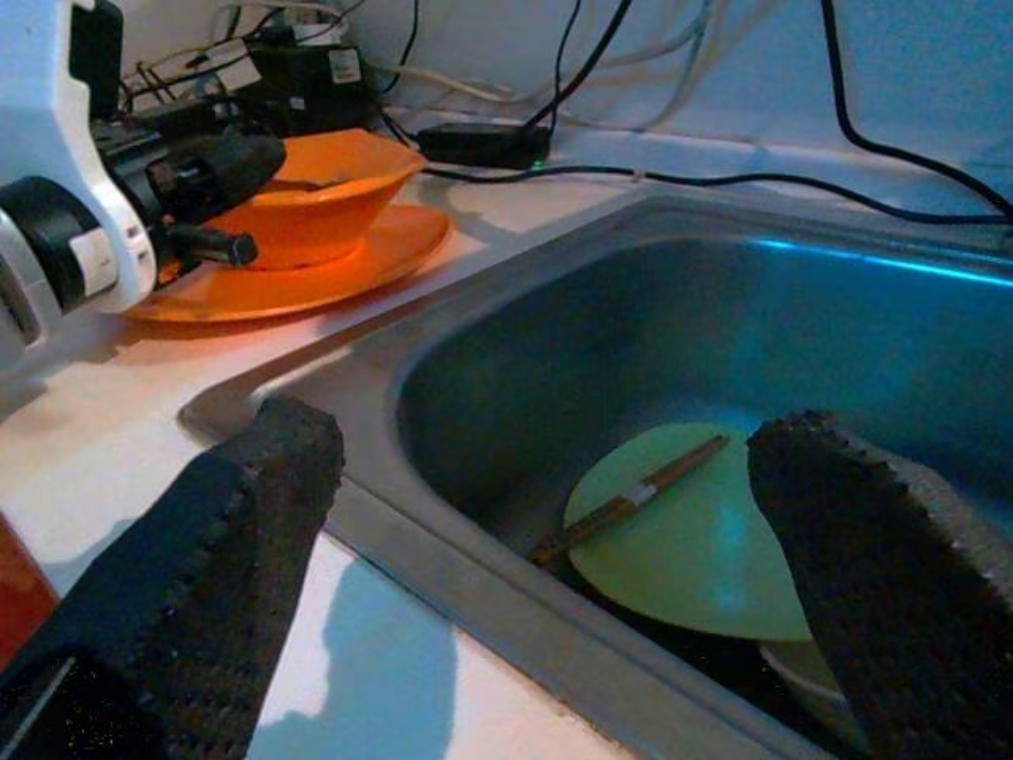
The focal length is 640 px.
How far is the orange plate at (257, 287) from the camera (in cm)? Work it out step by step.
Physical size ≈ 19.1 cm
Edge pixels: (151, 321), (450, 226)
Size in the image = √((450 - 151)² + (321 - 226)²) = 314 px
Distance from the camera = focal length × physical size / size in the image = 640 × 19.1 / 314 = 38.9 cm
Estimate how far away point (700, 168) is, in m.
0.548
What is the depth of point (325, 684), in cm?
16.6
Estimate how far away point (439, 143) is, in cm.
65.6
